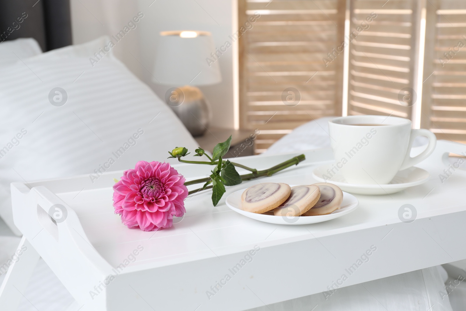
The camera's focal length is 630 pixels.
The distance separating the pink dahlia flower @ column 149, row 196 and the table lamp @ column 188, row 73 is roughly 1313 mm.
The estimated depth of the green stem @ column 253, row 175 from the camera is 872 mm.
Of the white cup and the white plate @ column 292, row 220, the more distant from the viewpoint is the white cup.
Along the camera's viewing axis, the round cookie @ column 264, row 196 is 691 mm out.
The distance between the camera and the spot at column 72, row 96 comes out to 1094 mm.
